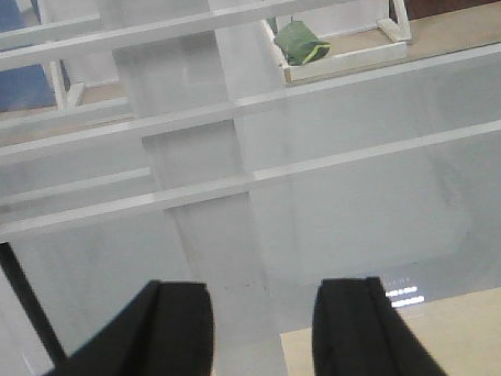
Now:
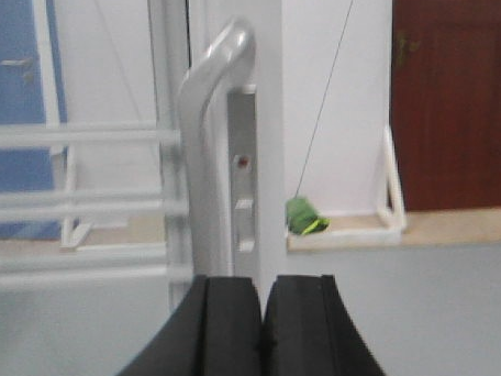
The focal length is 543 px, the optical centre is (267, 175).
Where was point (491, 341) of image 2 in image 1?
out of view
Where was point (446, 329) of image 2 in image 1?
[459, 140]
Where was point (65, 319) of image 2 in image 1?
[50, 252]
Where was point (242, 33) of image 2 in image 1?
out of view
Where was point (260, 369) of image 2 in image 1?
on the gripper
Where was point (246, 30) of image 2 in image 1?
out of view
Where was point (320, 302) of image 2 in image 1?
on the gripper
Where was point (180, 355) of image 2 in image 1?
on the gripper
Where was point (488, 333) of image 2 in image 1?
out of view
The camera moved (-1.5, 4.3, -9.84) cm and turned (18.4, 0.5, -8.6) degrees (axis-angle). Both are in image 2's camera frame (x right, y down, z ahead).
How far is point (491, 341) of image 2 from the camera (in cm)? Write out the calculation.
In image 1: out of view, so can't triangulate
Depth by eye ≈ 198.1 cm
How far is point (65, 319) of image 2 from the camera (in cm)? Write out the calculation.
In image 1: (50, 252)
Lens distortion: small
Without the rotation = (50, 252) rotated by (-18.4, -0.5, 8.6) degrees = (0, 406)
Parallax in y = 406 − 319 = 87 px
Pixels from centre = 406 − 175 = 231 px
Depth = (focal length × move down − pixels from centre × move ahead) ÷ parallax = (543 × 4.3 − 231 × (-9.84)) ÷ 87 = (2334.9 − (-2273.04)) ÷ 87 = 4607.94 ÷ 87 = 53.0 cm
